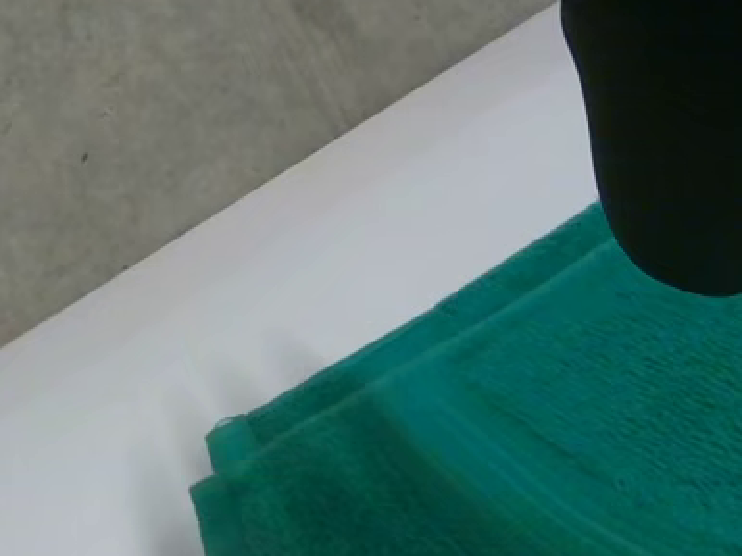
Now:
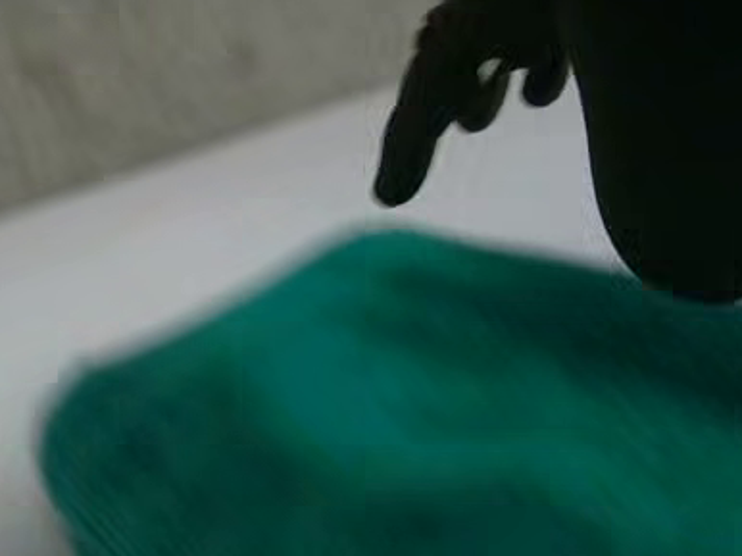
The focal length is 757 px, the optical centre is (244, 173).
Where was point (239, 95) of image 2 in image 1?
out of view
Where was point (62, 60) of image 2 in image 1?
out of view
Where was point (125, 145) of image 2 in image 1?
[405, 60]
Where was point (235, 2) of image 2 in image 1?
out of view
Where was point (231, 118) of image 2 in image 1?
[498, 12]
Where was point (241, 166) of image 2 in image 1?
[530, 50]
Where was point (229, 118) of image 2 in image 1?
[496, 12]
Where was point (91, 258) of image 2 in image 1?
[432, 154]
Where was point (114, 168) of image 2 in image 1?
[399, 85]
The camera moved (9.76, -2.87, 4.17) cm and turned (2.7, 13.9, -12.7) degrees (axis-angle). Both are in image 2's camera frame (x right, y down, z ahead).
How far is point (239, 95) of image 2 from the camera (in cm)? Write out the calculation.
Match in image 1: out of view, so can't triangulate
Depth ≈ 70.4 cm
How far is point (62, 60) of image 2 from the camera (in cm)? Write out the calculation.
Match in image 1: out of view, so can't triangulate
Depth ≈ 62.8 cm
